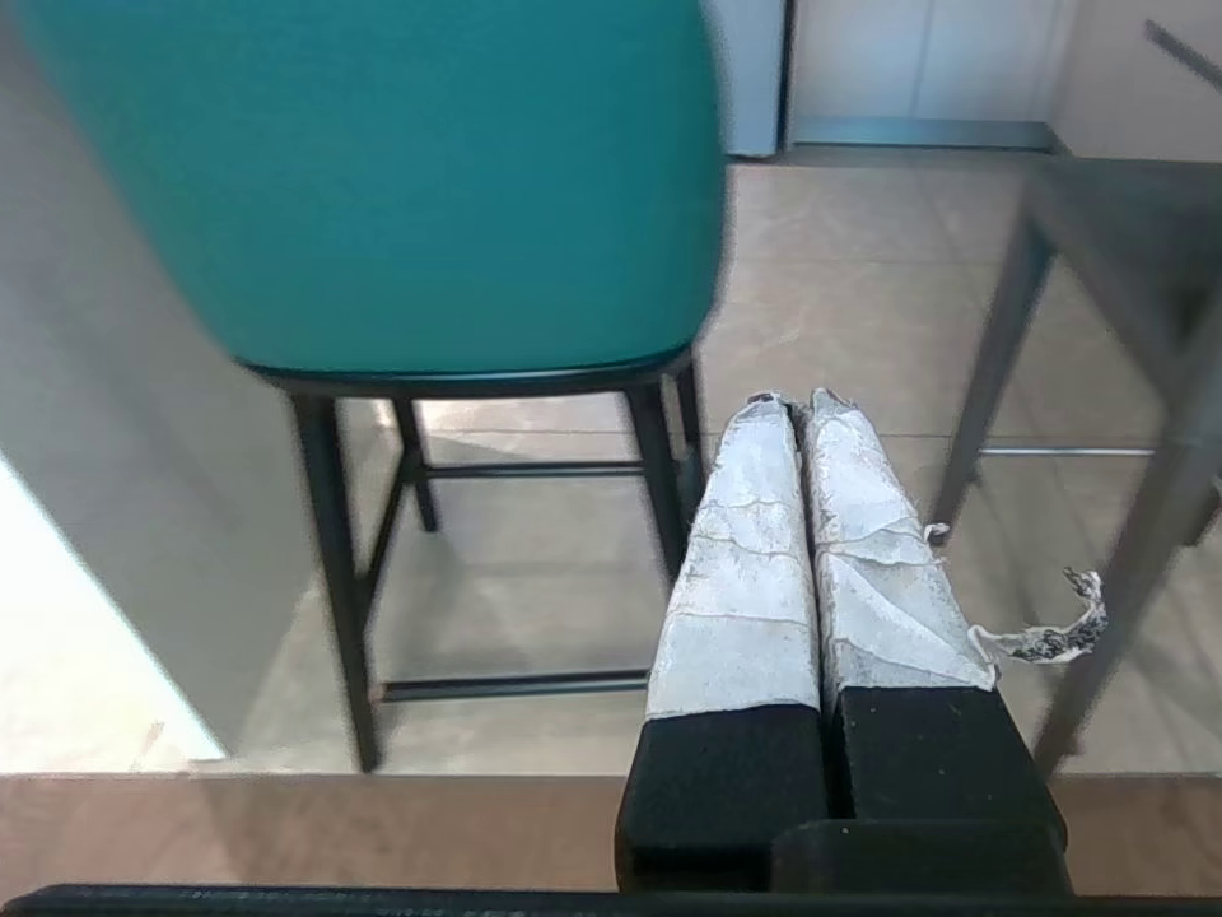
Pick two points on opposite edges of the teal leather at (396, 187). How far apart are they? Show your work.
True size ≈ 34.5 cm
Edge pixels: (117, 187), (724, 187)
Apparent size = 724 - 117 = 607 px
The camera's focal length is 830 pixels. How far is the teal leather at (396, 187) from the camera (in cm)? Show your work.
Distance = focal length · true size / apparent size = 830 · 34.5 / 607 = 47.2 cm
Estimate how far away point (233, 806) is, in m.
0.89
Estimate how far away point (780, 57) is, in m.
2.02
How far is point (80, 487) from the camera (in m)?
0.71
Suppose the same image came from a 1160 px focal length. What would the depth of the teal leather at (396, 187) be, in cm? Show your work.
Distance = focal length · true size / apparent size = 1160 · 34.5 / 607 = 65.9 cm
